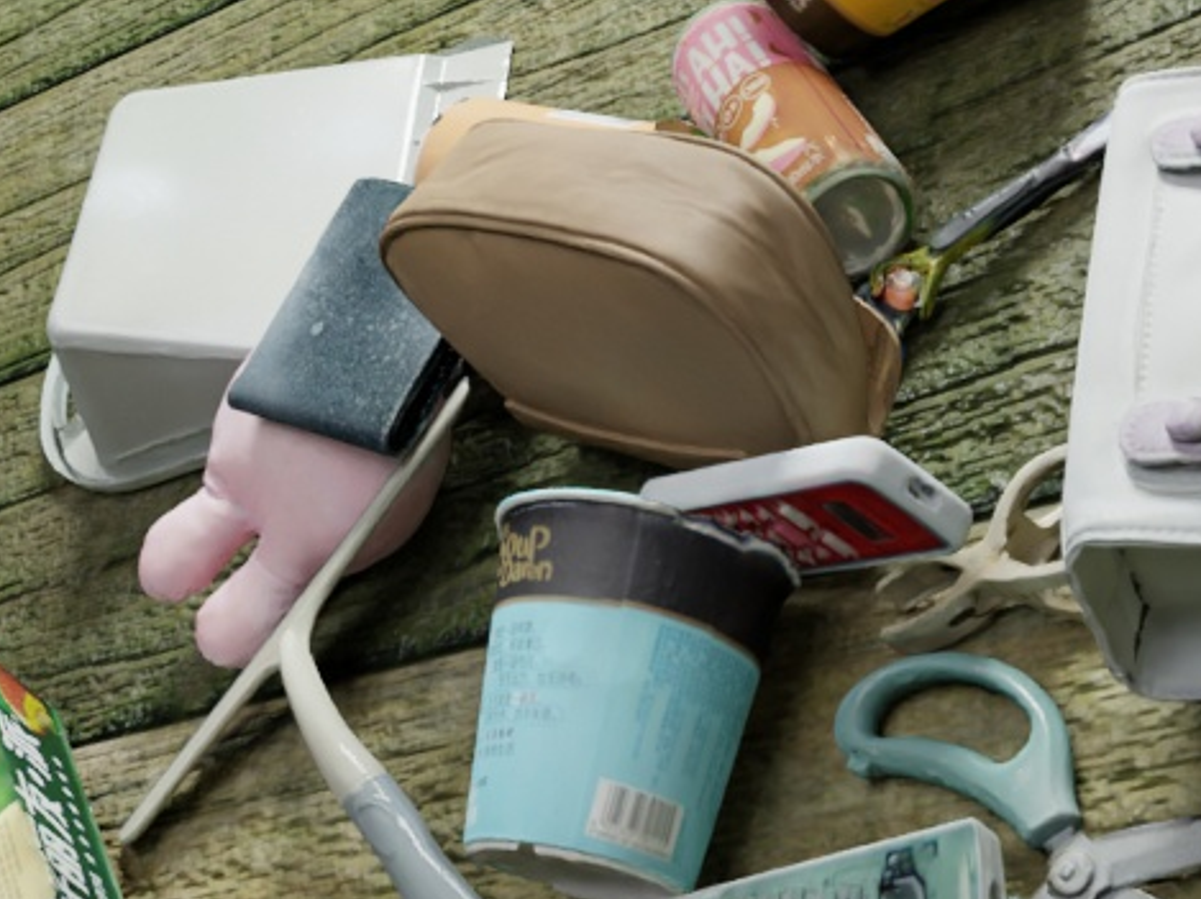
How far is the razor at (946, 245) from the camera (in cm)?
88.5
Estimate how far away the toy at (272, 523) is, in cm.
101.5
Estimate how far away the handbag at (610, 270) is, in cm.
88.2
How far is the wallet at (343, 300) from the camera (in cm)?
98.7
